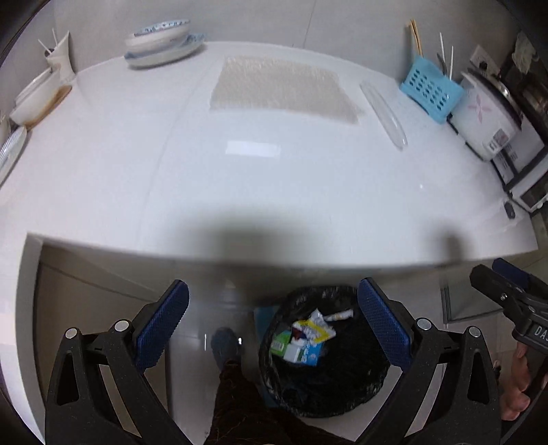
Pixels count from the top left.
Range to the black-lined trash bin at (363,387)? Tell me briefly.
Along the camera's viewing axis, the black-lined trash bin at (363,387) is 307 mm out.
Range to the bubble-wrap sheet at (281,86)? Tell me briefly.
Along the camera's viewing axis, the bubble-wrap sheet at (281,86) is 289 mm out.
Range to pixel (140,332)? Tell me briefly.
Along the camera's viewing axis, pixel (140,332) is 61 mm out.
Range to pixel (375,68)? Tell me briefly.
Along the camera's viewing axis, pixel (375,68) is 429 mm out.
